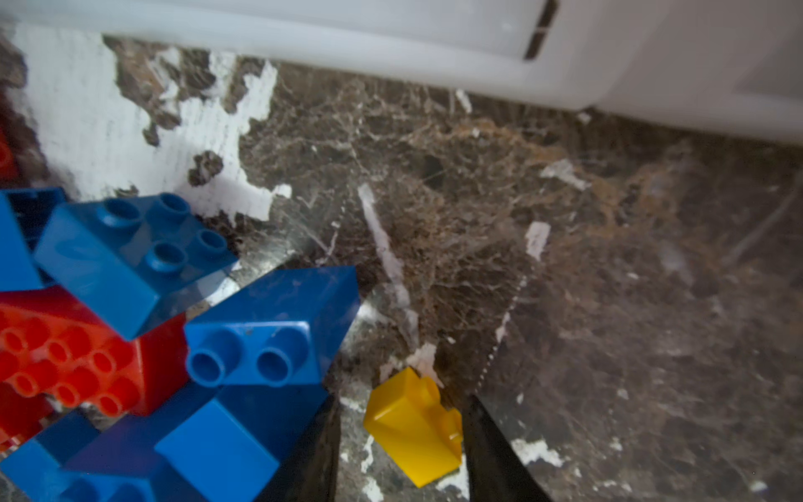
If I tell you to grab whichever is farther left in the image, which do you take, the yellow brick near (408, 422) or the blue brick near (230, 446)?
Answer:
the blue brick
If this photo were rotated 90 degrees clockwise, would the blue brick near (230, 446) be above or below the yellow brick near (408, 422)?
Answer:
above
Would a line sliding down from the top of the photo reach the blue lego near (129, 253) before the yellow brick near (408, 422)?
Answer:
yes
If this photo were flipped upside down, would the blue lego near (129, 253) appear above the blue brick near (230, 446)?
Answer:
no
